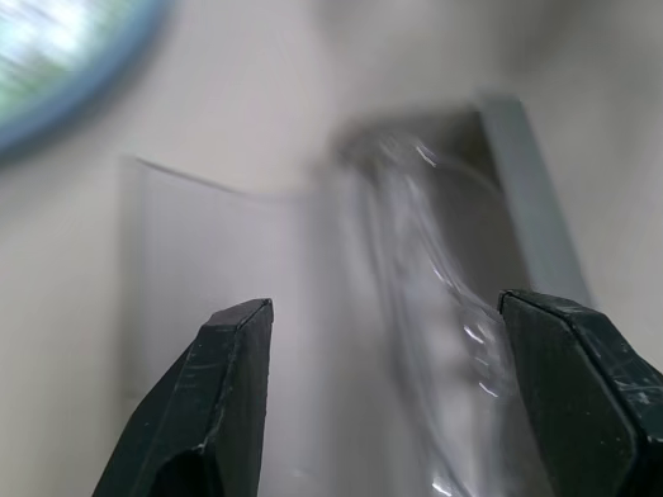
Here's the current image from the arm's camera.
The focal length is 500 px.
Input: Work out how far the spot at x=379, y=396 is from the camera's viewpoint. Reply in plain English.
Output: Looks like 137 millimetres.
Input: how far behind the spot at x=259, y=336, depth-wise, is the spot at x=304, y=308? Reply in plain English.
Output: 54 millimetres.
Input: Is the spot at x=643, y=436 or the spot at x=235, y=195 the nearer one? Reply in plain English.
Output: The spot at x=643, y=436 is nearer.
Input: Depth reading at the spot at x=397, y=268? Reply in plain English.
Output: That's 139 millimetres.
